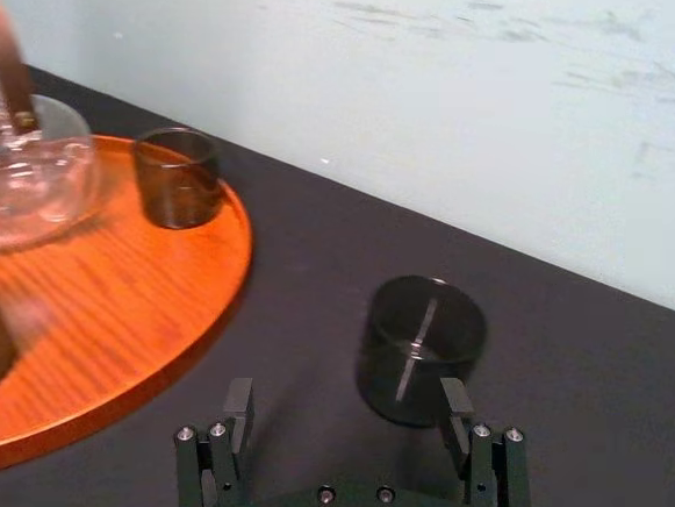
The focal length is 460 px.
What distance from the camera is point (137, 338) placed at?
0.920ft

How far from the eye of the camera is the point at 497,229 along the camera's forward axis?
43.0 centimetres

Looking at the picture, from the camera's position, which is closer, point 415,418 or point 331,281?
point 415,418

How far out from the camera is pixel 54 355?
26.4 cm

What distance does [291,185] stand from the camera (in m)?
0.465

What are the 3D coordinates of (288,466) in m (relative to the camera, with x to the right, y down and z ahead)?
(-0.025, 0.110, 0.233)

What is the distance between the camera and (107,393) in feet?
0.763

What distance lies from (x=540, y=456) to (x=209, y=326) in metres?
0.205

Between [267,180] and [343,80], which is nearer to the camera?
[343,80]

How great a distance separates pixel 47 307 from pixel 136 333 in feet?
0.211

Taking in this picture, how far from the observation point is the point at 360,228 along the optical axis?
41.6cm

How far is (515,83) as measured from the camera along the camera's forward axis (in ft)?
1.190

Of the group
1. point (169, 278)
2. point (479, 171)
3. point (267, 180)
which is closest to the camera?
point (169, 278)

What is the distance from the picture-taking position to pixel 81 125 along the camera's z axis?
0.352 metres

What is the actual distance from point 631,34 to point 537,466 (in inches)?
11.39

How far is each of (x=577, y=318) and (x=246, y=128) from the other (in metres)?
0.383

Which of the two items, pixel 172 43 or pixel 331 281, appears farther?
pixel 172 43

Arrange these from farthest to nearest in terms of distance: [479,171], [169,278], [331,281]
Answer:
[479,171] → [331,281] → [169,278]

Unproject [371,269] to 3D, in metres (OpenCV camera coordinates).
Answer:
(0.027, 0.013, 0.370)

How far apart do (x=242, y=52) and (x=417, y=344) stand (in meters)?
0.351

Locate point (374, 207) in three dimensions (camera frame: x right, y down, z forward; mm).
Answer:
(36, -45, 447)

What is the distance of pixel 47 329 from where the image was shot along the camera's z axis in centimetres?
27.7

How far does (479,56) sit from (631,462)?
0.985ft
